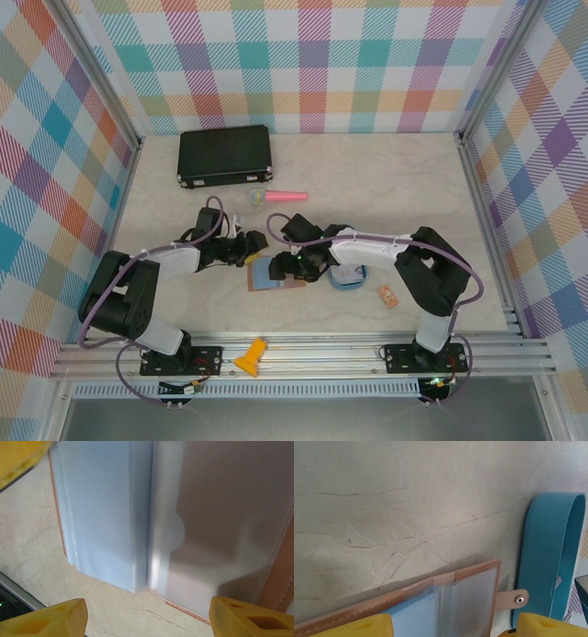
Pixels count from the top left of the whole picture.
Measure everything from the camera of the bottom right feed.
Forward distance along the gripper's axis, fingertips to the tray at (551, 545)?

About 5.1 inches.

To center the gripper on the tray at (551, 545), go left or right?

Right.

